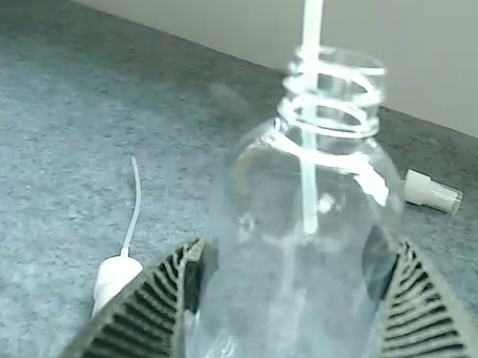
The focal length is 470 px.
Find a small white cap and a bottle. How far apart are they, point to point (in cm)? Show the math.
Small white cap: pixel (422, 191), depth ≈ 34.0 cm
Bottle: pixel (296, 278), depth ≈ 9.6 cm
Offset across the image ≈ 9.6 cm
Depth offset = 34.0 − 9.6 = 24.4 cm
Total distance = √(offset across the image² + depth offset²) = √(9.6² + 24.4²) = 26.2 cm
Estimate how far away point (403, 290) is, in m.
0.10
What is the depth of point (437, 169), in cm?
39.4
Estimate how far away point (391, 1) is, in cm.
43.4
